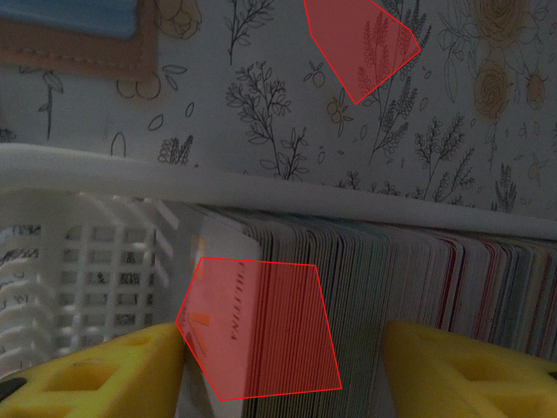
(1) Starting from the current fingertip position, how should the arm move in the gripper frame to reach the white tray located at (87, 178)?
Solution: 4.2 centimetres to the left, 4.7 centimetres up and 0.2 centimetres back.
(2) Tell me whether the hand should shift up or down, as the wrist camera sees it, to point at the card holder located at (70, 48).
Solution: Up.
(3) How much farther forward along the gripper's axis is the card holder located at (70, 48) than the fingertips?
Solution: 3.9 centimetres.
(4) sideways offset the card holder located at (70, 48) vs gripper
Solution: 6.2 centimetres to the left.
